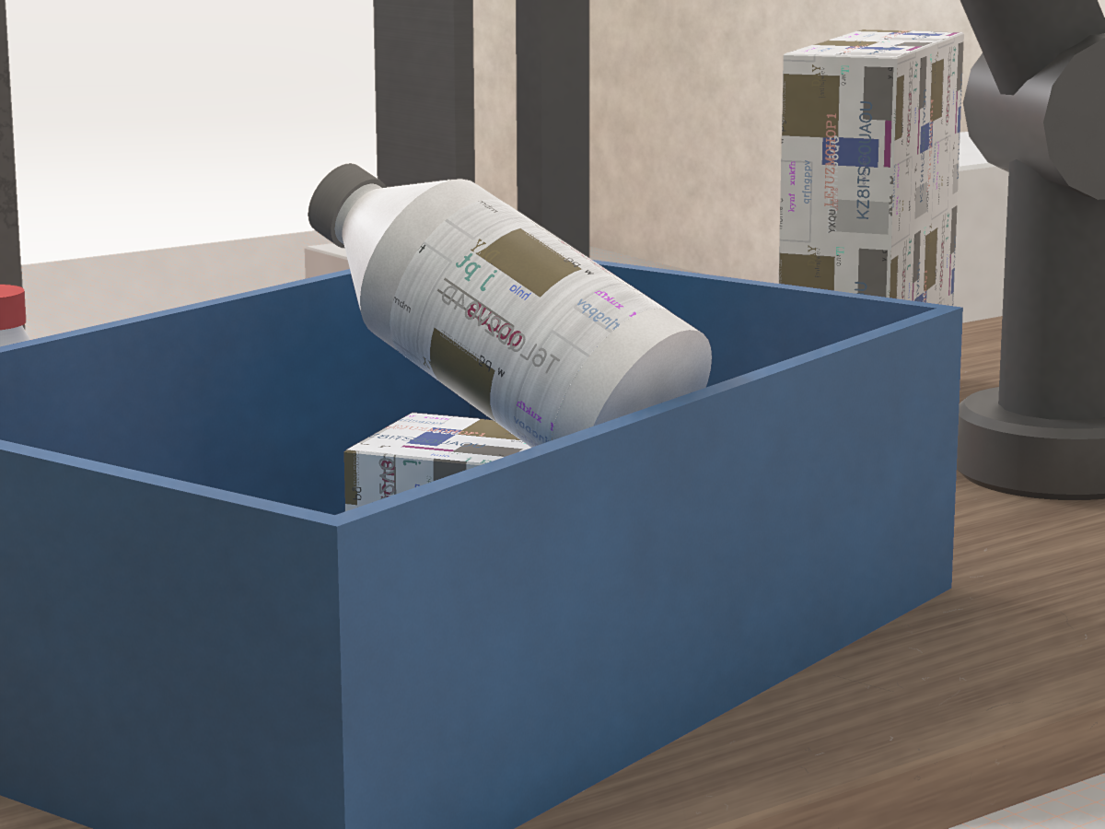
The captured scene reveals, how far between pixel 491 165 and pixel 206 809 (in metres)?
5.611

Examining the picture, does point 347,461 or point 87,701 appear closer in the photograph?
point 87,701

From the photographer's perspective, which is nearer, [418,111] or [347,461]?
[347,461]

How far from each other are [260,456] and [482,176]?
5.357 m

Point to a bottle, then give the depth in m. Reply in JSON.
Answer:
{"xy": [504, 306], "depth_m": 0.811}

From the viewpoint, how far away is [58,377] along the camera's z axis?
89.0cm

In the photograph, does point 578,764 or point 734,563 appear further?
point 734,563

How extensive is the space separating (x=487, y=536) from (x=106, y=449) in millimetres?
265

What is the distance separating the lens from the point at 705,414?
795 mm

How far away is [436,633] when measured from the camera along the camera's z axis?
69.0 centimetres

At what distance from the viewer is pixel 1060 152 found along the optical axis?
1056 millimetres

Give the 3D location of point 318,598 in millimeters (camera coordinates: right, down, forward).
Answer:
(-66, 52, 657)

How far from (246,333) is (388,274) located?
0.503 feet

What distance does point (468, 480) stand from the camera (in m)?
0.692

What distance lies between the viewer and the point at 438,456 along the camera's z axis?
869 millimetres

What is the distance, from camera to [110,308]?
518.0 cm

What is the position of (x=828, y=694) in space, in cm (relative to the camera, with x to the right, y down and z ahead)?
(10.2, 10.3, 85.2)

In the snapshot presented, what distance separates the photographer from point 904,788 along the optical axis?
0.788m
